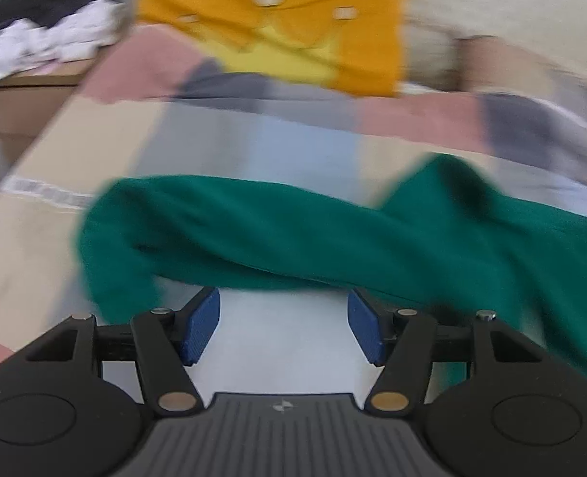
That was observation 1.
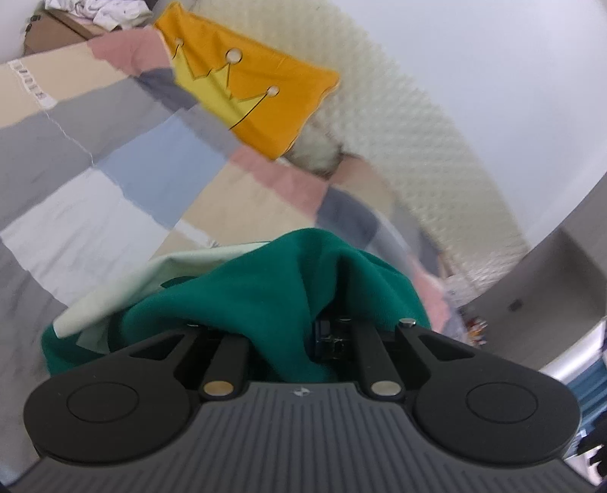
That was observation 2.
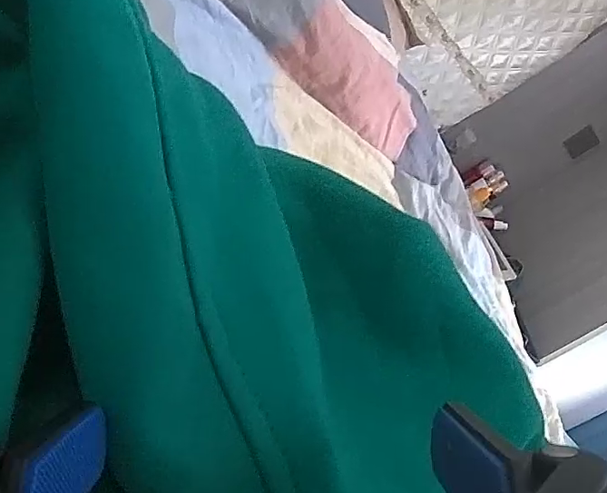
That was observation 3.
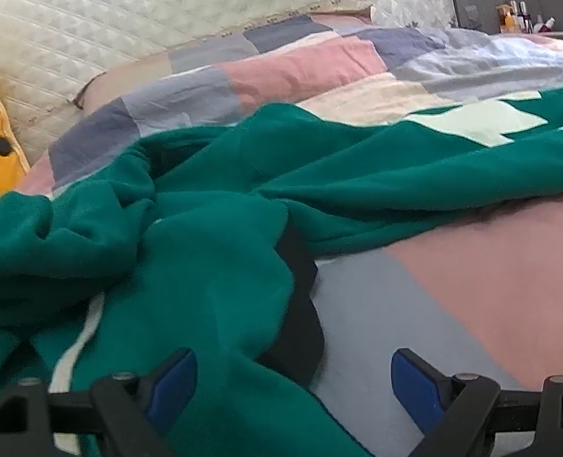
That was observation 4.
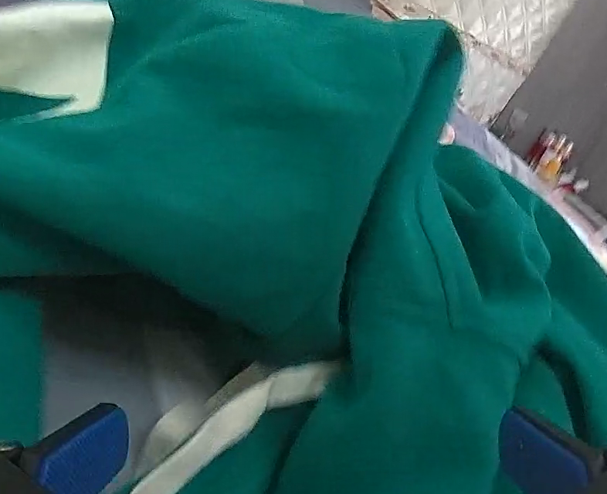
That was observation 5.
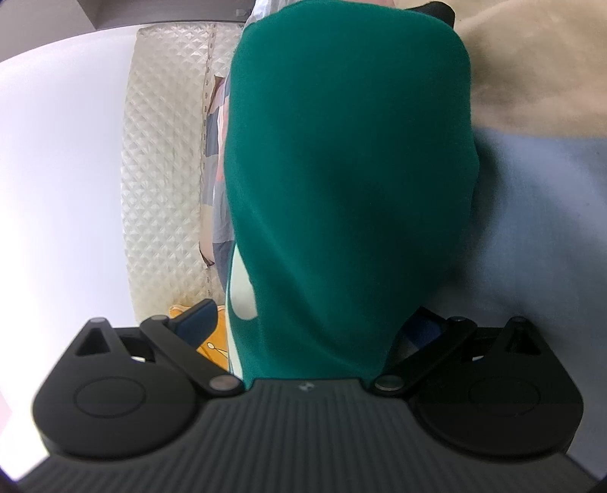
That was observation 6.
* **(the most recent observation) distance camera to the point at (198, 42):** 90.3 centimetres.
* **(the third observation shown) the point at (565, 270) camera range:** 163.1 centimetres.
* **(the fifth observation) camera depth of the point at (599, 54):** 113.7 centimetres.
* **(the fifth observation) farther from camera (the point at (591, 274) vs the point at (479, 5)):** The point at (479, 5).
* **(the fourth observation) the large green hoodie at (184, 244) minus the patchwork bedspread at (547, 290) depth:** 5.8 centimetres.
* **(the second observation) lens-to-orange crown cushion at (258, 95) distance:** 71.6 centimetres.
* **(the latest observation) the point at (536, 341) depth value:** 6.3 centimetres.
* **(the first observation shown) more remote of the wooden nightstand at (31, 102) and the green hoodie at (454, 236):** The wooden nightstand.
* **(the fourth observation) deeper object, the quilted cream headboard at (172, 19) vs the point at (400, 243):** The quilted cream headboard at (172, 19).
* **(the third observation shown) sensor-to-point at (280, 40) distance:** 73.3 centimetres.
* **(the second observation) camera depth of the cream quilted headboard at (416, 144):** 92.6 centimetres.
